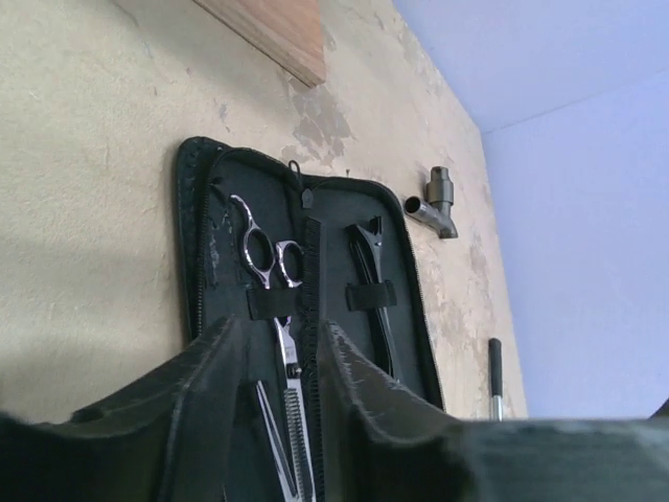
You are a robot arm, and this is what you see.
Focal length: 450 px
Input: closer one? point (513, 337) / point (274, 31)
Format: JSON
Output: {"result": "point (274, 31)"}
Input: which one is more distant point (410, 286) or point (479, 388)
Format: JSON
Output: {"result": "point (479, 388)"}
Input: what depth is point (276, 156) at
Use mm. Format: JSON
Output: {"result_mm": 290}
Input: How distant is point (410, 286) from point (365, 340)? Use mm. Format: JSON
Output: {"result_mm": 61}
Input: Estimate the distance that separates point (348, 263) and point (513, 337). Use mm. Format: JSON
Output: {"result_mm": 526}
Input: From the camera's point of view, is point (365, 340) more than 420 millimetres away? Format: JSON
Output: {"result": false}
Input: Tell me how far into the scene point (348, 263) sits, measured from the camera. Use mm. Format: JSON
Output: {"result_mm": 297}
